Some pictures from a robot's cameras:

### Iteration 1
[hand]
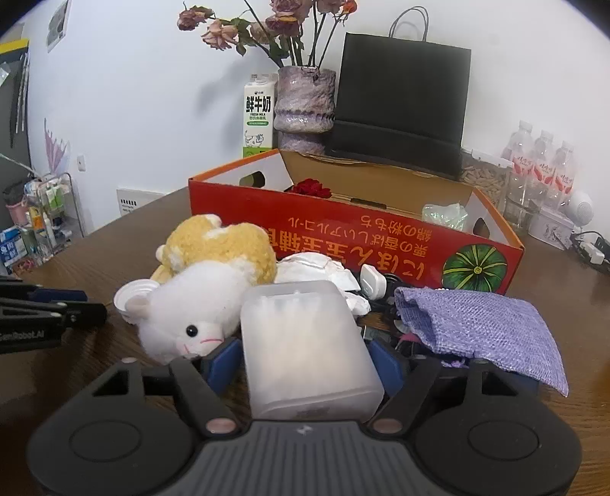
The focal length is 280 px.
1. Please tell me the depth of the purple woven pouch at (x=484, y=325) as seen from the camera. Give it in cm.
Maybe 13.1 cm.
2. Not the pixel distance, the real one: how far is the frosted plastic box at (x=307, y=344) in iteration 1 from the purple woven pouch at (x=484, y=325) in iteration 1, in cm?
Somewhere around 9.7 cm.
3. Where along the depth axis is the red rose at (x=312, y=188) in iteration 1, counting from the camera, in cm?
39.5 cm, roughly.

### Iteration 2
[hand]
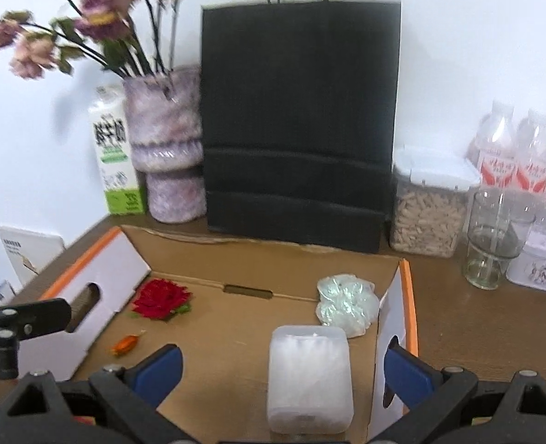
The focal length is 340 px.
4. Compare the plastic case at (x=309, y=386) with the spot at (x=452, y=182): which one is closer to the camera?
The plastic case at (x=309, y=386) is closest.
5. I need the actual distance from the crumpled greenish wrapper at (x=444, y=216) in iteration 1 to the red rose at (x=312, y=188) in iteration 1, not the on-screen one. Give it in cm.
About 19.0 cm.
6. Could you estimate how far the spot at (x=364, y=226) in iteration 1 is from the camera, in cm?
About 22.8 cm.
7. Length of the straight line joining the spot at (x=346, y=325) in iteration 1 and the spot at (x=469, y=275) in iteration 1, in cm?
Approximately 14.6 cm.
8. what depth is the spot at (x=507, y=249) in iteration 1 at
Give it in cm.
19.1 cm, roughly.
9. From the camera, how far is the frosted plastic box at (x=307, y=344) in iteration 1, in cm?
About 12.9 cm from the camera.
